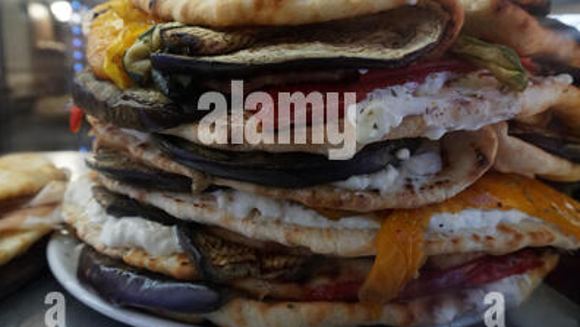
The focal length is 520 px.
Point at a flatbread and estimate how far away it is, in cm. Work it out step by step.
Location: (344, 233)
Opposite edges: (98, 176), (577, 247)
Apparent span = √((577 − 98)² + (247 − 176)²) = 484 px
Physical span ≈ 22.3 cm
Depth = focal length × physical span ÷ apparent span = 520 × 22.3 ÷ 484 = 24.0 cm
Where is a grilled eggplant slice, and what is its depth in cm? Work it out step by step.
Location: (300, 44)
Opposite edges: (151, 56), (441, 32)
Apparent span = √((441 − 151)² + (56 − 32)²) = 291 px
Physical span ≈ 12.6 cm
Depth = focal length × physical span ÷ apparent span = 520 × 12.6 ÷ 291 = 22.5 cm
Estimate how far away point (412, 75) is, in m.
0.240
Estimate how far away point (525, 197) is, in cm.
26.3
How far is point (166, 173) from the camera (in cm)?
26.4
